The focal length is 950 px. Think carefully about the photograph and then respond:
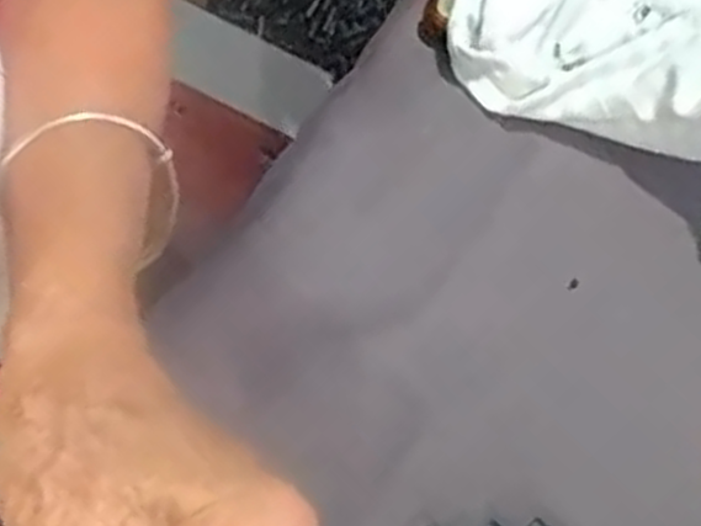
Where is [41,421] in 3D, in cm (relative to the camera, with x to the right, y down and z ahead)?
(-6.9, 3.6, 20.8)

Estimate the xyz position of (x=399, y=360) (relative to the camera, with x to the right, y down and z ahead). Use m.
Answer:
(0.016, 0.033, 0.312)

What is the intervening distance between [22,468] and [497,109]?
0.734 feet

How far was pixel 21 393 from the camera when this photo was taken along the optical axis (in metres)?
0.214

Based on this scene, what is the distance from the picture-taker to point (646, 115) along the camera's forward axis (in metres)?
0.336

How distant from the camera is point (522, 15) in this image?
1.291 feet

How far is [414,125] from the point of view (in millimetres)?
360

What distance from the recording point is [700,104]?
0.324m

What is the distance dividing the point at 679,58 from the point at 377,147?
0.106 meters

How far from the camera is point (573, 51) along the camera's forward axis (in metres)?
0.363

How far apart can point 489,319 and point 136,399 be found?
14.2cm

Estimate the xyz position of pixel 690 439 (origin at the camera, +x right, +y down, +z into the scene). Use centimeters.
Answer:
(10.6, 5.6, 29.6)

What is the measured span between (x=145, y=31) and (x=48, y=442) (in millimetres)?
172

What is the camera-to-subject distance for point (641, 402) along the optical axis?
0.992 feet

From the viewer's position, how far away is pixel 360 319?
0.321 m

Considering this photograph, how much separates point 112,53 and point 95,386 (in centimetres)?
14.8

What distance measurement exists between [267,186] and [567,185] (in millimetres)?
108

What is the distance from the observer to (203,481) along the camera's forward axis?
206mm
